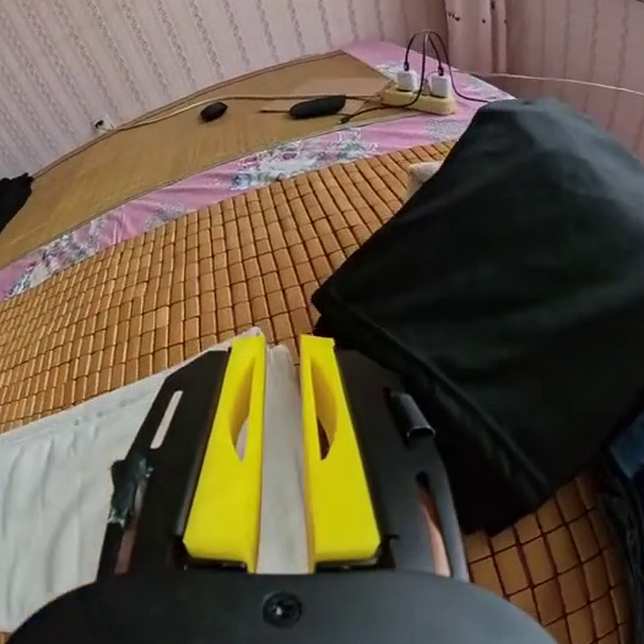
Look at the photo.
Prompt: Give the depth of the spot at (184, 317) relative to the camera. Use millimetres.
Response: ~467 millimetres

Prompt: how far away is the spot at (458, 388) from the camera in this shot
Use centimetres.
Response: ~21.9 centimetres

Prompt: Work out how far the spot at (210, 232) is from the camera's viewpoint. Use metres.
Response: ~0.581 metres

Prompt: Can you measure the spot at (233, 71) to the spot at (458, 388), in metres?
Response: ~1.669 metres

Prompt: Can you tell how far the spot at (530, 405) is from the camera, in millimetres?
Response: ~203 millimetres

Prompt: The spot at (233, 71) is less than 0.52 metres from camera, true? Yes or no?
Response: no

